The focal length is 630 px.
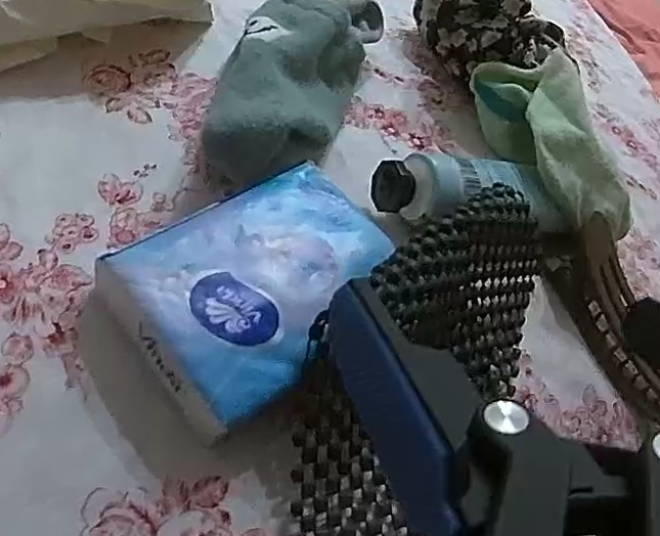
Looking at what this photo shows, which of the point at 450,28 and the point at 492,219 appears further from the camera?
the point at 450,28

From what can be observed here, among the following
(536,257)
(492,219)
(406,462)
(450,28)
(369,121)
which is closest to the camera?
(406,462)

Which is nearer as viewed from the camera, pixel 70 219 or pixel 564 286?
pixel 70 219

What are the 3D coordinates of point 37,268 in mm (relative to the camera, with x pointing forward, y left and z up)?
(153, 76, -2)

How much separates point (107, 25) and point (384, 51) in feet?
0.421

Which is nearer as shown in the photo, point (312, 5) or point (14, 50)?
point (14, 50)

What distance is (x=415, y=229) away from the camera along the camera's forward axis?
21.6cm

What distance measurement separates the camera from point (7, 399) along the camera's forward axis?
132 mm

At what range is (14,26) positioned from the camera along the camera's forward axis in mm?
167

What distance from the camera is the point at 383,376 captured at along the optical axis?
10.2 cm

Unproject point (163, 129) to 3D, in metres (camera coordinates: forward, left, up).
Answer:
(0.195, 0.054, 0.045)

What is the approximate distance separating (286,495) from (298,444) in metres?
0.014

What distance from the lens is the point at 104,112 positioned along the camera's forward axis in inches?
7.47

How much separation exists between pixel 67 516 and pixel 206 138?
4.24 inches

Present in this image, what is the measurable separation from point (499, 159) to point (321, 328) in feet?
0.462

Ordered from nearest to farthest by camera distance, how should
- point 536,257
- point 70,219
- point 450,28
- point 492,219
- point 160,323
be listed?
point 160,323, point 70,219, point 492,219, point 536,257, point 450,28

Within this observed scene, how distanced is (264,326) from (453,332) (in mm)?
58

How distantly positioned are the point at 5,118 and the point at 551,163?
193 millimetres

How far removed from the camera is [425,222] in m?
0.209

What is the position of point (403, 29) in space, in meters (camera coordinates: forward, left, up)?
(0.288, -0.039, 0.111)

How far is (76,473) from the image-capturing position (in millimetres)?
131

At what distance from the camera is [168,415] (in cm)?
14.8

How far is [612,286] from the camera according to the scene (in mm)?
223
